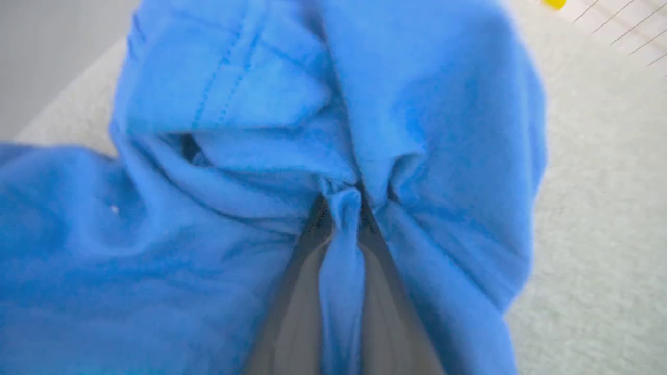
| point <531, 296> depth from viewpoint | 4.0 inches |
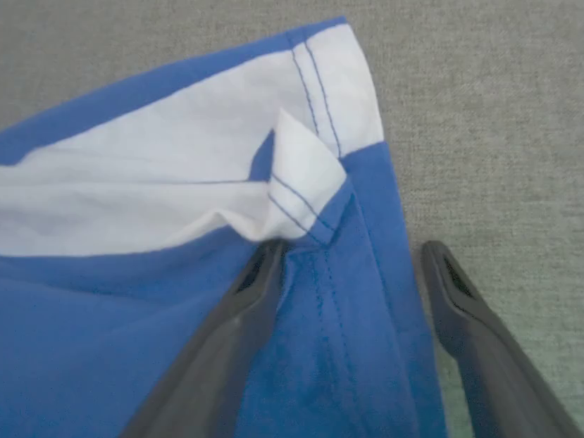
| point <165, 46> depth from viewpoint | 5.4 inches |
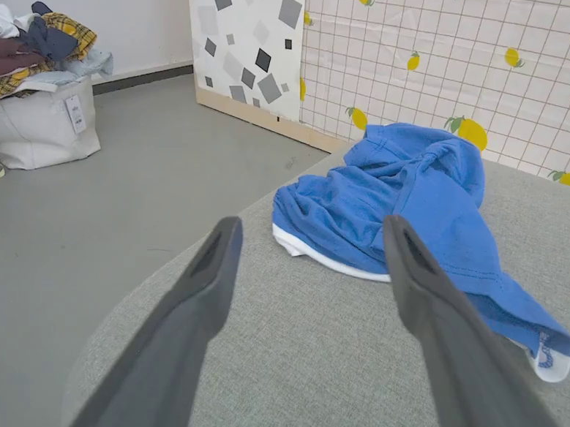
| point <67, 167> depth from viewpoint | 46.1 inches |
